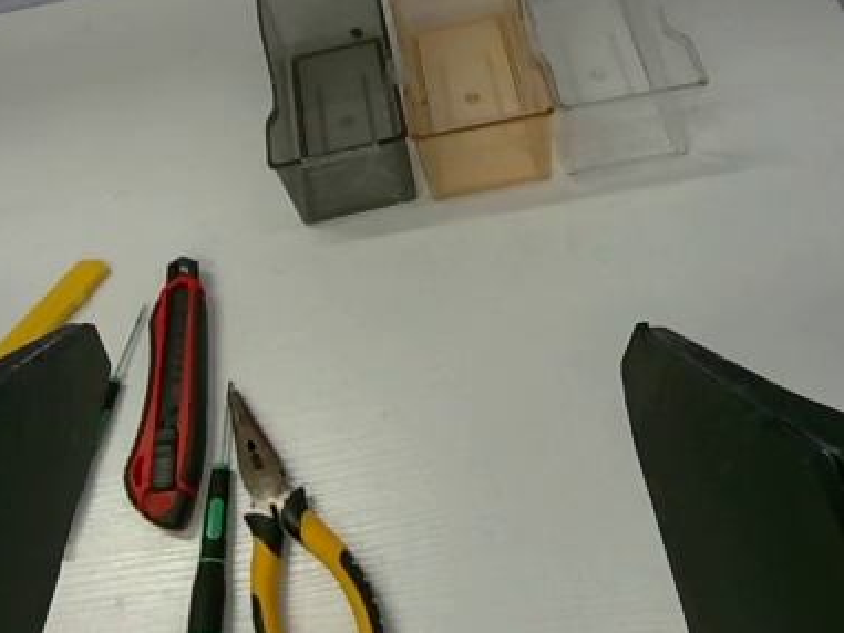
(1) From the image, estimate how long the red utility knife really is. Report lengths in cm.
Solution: 14.8
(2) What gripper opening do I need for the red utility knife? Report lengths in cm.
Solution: 3.3
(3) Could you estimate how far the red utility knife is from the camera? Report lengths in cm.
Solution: 45.0
